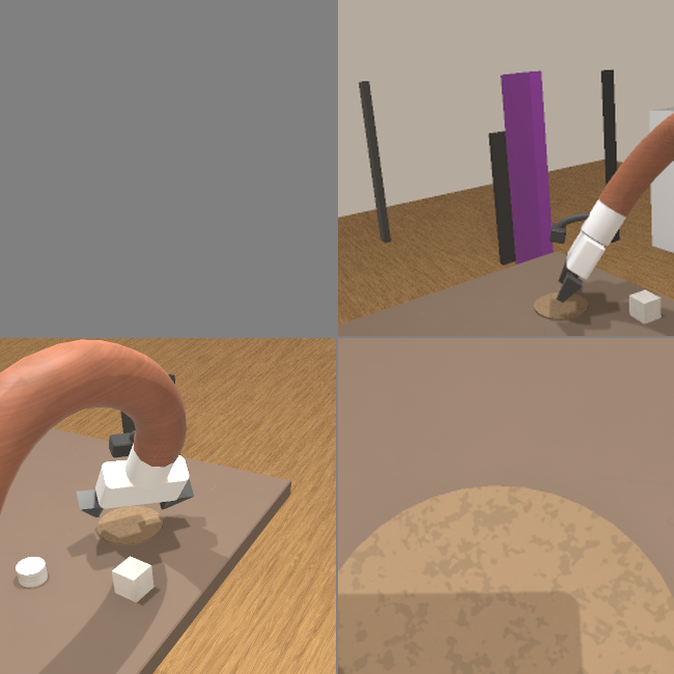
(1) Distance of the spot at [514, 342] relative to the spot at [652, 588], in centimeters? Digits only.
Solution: 8.8
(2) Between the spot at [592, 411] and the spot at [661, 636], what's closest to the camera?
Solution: spot at [661, 636]
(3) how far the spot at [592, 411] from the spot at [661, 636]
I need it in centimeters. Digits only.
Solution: 6.8
